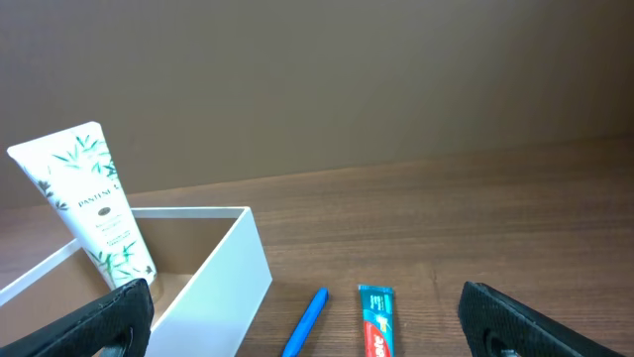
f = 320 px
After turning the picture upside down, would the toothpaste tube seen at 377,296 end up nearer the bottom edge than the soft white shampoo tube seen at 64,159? No.
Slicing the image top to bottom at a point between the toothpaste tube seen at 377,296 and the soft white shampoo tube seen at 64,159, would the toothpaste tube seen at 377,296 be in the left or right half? Right.
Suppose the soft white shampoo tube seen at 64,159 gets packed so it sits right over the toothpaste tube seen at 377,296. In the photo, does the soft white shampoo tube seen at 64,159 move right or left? Right.
